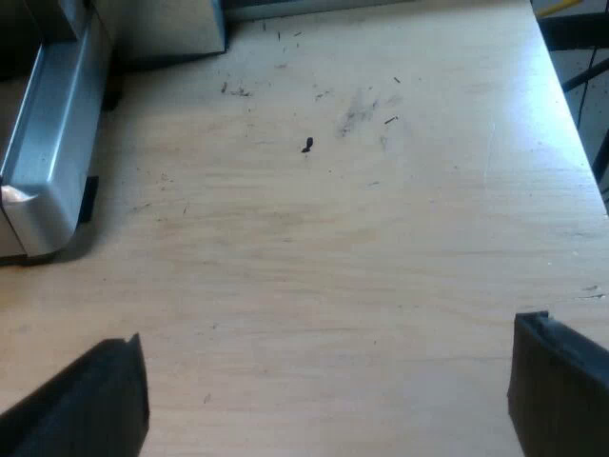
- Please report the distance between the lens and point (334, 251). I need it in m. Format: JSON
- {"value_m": 0.325}
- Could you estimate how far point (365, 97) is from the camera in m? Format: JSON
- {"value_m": 0.390}
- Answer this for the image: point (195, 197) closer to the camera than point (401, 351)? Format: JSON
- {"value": false}
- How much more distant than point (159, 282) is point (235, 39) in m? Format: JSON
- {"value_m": 0.112}
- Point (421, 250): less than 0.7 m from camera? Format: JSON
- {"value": true}
